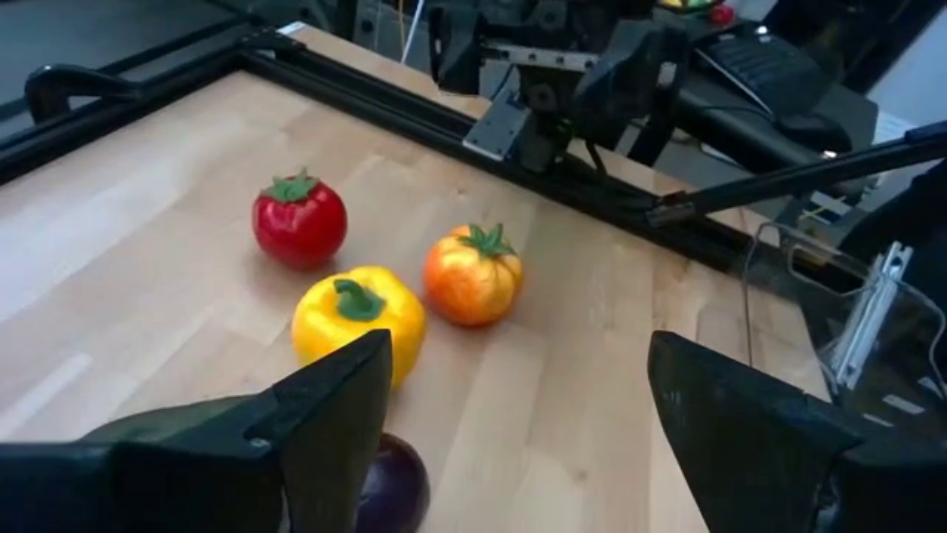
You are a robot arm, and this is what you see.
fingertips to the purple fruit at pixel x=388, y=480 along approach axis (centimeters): 8.9
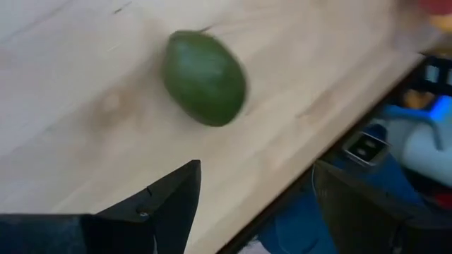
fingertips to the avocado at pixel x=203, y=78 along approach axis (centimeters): 4.6
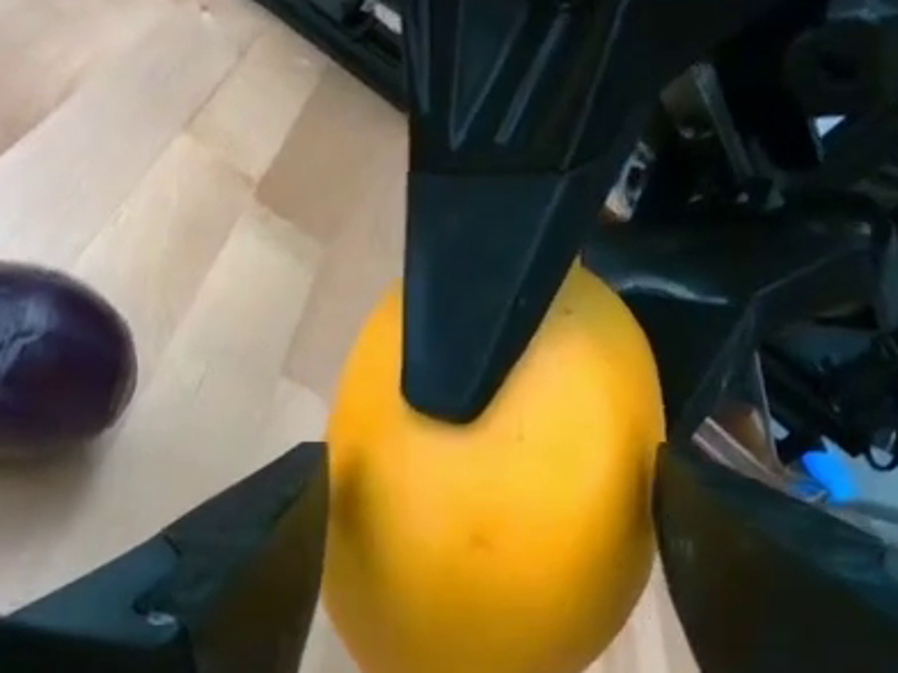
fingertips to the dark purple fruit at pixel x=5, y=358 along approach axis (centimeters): 8.2
